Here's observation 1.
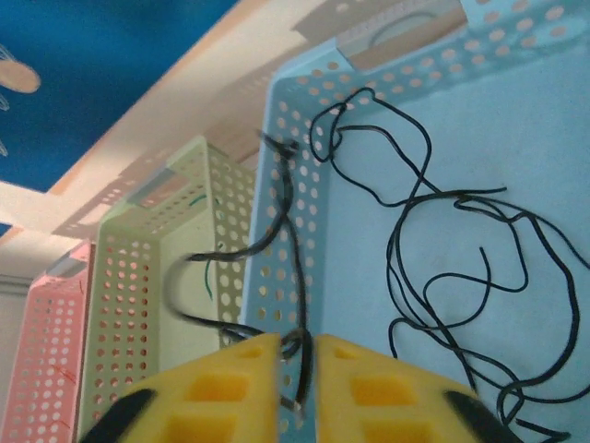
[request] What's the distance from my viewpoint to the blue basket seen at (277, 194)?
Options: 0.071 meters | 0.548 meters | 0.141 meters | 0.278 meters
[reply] 0.278 meters
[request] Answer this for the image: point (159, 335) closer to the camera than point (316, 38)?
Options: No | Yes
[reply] No
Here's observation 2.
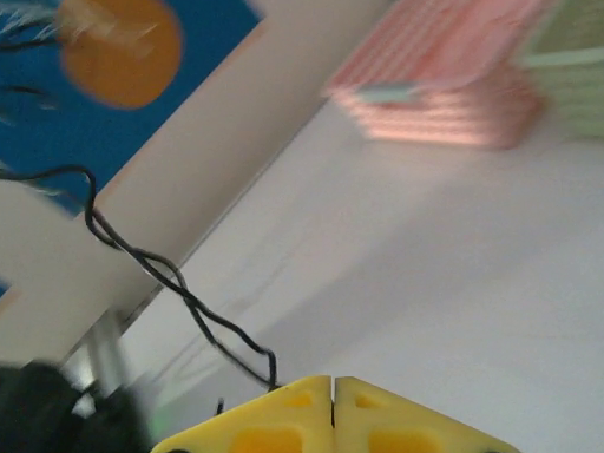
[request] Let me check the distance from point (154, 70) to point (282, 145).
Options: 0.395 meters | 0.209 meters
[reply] 0.209 meters
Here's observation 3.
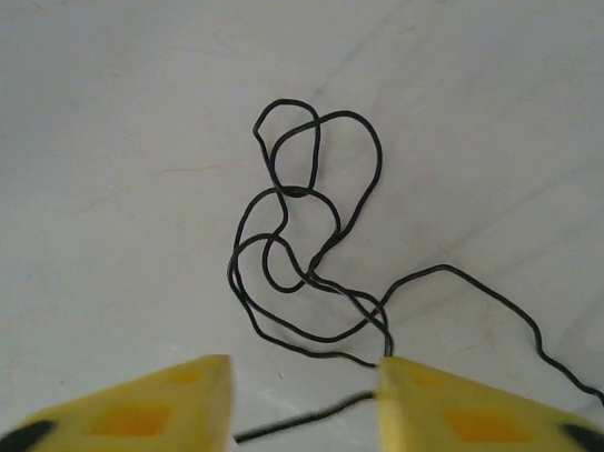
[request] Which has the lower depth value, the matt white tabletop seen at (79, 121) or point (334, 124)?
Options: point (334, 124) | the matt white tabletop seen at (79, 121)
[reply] point (334, 124)
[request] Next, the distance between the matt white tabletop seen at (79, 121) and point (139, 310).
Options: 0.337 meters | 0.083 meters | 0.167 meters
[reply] 0.083 meters
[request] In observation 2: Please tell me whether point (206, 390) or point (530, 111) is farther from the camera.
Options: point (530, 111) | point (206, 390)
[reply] point (206, 390)
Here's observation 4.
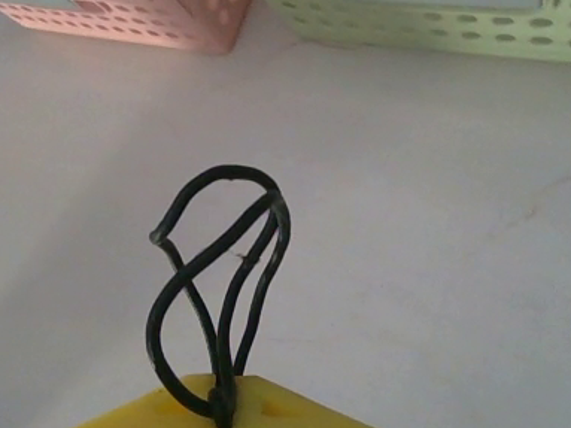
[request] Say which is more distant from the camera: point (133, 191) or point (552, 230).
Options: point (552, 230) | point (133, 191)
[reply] point (133, 191)
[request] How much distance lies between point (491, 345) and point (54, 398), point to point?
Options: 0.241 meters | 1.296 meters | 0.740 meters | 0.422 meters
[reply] 0.241 meters
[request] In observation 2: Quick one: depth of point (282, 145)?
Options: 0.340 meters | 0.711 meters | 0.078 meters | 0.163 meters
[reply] 0.711 meters
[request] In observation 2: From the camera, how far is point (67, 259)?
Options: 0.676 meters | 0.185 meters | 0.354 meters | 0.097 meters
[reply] 0.676 meters
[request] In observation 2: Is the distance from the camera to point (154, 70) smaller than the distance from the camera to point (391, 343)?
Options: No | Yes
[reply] No
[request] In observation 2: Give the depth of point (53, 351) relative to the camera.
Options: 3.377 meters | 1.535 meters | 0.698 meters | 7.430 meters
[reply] 0.698 meters
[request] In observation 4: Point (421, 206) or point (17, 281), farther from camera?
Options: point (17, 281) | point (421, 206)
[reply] point (17, 281)
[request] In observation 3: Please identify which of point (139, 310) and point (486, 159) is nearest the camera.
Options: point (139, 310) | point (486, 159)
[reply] point (486, 159)
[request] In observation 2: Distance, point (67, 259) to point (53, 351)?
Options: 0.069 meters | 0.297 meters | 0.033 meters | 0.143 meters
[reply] 0.143 meters
